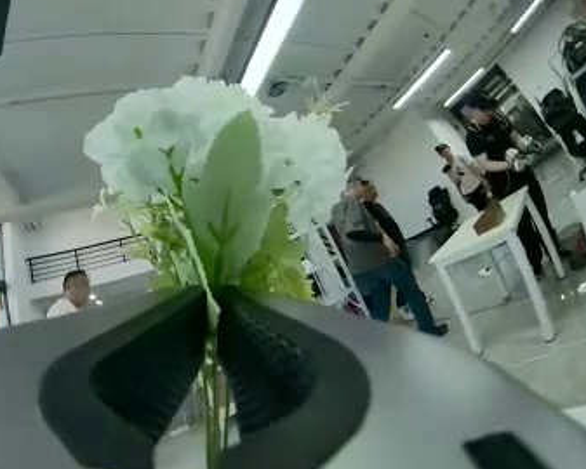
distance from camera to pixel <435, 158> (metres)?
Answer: Its depth is about 5.305 m.
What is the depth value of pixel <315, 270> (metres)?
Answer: Roughly 3.334 m from the viewpoint.
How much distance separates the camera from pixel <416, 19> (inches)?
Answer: Around 106.8 in.
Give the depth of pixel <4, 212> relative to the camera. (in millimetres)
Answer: Around 1765 mm.
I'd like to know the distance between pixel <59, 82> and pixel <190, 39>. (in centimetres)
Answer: 107.6 cm
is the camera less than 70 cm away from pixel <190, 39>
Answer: no
